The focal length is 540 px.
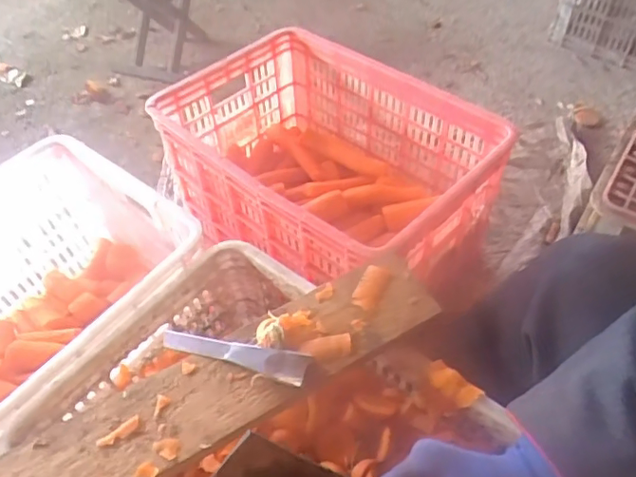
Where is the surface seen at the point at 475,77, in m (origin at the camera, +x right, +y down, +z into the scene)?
(0.401, -0.410, 1.385)

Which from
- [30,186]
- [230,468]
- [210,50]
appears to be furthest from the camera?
[210,50]

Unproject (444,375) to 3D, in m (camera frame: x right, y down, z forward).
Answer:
(0.132, 0.143, 0.567)

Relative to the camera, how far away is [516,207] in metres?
1.103

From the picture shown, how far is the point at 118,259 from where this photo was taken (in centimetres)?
99.4

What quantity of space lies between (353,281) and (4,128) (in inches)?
43.20

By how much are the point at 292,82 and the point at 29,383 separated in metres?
0.759

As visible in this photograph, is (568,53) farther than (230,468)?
Yes

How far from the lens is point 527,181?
1.144m

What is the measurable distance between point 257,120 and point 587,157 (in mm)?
689

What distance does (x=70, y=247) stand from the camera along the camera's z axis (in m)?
0.982

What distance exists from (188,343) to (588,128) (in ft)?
3.494

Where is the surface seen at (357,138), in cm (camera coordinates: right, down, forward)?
(8.0, -20.3, 110.0)

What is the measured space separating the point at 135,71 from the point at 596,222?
1.269m

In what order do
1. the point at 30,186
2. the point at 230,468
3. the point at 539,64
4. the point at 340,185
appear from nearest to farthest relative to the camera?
the point at 230,468, the point at 30,186, the point at 340,185, the point at 539,64

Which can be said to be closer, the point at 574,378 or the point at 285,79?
the point at 574,378

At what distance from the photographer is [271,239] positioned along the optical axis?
859mm

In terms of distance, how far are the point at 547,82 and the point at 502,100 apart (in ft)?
0.432

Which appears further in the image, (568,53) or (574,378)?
(568,53)

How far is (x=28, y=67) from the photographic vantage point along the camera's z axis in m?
1.512

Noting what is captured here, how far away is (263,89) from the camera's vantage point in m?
1.098

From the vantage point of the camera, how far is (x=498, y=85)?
135.4cm

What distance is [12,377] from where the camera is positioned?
0.826 m
